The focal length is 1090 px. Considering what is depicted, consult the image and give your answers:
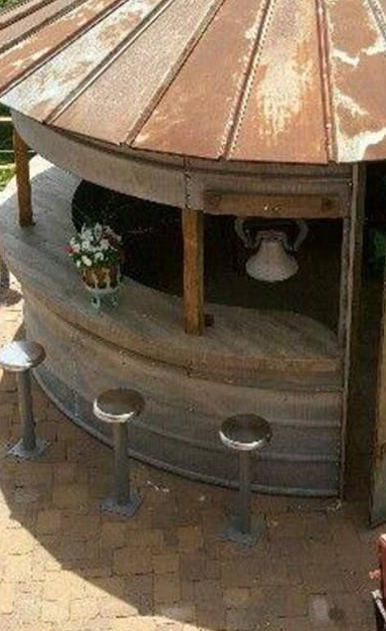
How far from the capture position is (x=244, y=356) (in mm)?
9421

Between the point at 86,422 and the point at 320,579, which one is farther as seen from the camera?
the point at 86,422

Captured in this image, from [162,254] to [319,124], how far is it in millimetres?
3922

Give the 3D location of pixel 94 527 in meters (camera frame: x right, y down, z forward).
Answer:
(-0.88, 1.90, 9.86)

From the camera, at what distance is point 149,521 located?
9.89 metres

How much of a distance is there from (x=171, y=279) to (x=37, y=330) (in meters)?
1.51

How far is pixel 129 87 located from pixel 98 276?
70.7 inches

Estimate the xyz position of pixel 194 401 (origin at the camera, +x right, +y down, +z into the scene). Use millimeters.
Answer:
(14, 782, 10023)

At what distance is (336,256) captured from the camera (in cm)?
1197

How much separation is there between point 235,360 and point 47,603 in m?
2.57

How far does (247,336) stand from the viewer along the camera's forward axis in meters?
9.64

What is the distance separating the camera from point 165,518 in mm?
9918

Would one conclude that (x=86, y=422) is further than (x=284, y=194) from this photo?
Yes

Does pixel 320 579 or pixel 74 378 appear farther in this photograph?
pixel 74 378

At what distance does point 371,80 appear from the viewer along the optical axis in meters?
8.70

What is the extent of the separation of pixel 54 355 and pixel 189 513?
7.50 ft

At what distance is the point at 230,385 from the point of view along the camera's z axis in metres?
9.78

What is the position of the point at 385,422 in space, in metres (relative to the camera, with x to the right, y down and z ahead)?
(1.62, 0.90, 9.19)

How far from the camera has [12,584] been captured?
367 inches

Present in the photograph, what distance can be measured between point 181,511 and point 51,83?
4.00 m

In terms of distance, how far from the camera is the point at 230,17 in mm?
9358
